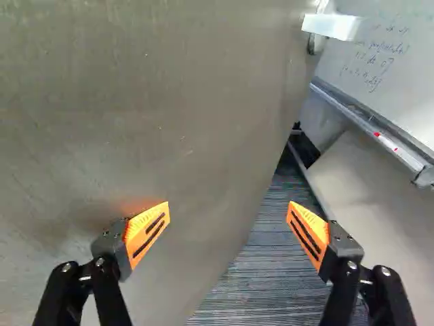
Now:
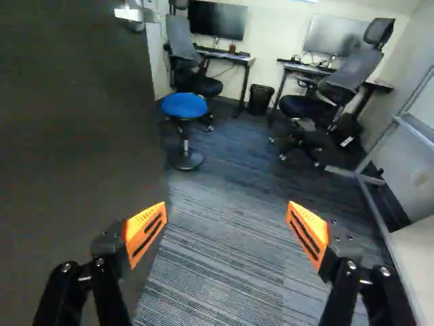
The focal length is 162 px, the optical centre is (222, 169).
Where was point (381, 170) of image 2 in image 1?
[299, 122]
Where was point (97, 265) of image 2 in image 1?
on the gripper
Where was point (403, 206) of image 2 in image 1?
[315, 144]
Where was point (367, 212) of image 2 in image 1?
[291, 157]
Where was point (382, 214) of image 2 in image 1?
[302, 156]
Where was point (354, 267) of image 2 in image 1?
on the gripper
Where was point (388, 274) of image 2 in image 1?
on the gripper
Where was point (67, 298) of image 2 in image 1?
on the gripper
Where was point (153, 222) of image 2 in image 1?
on the gripper
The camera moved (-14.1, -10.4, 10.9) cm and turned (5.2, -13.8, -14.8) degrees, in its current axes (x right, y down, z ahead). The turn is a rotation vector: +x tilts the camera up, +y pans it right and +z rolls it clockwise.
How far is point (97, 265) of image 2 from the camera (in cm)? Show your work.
Match in image 1: it moves with the camera, so can't triangulate
Estimated depth ≈ 10.0 cm
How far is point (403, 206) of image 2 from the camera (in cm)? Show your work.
Match in image 1: (315, 144)
Lens distortion: too large to triangulate
Estimated depth ≈ 124.5 cm
